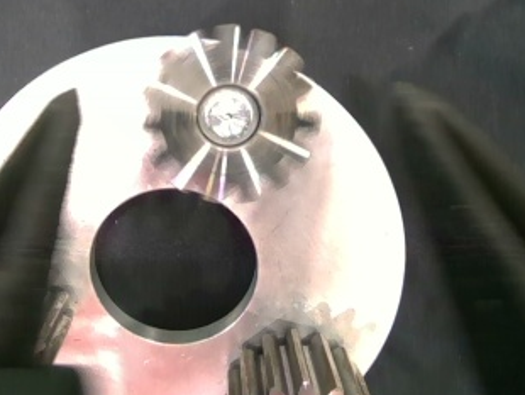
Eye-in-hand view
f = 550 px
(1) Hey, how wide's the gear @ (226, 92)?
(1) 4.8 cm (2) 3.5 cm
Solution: 2
